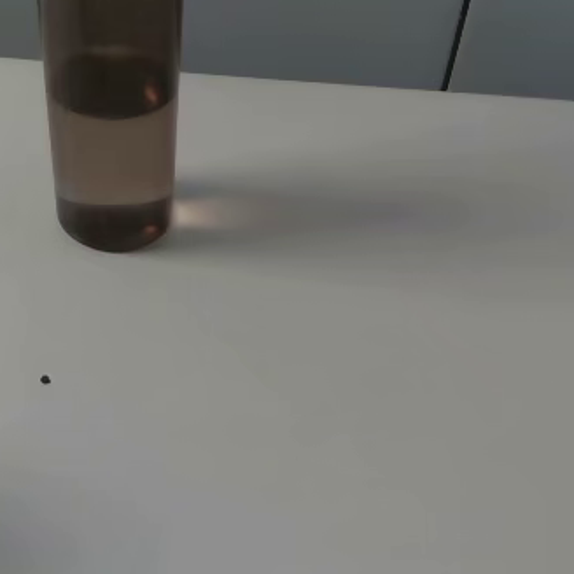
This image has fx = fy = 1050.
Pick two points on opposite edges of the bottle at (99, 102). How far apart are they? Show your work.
True span ≈ 6.1 cm
Endpoints: (48, 102), (175, 102)
Span in the image = 175 − 48 = 127 px
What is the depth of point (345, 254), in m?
0.55
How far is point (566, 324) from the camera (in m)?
0.52
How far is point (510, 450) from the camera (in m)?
0.46
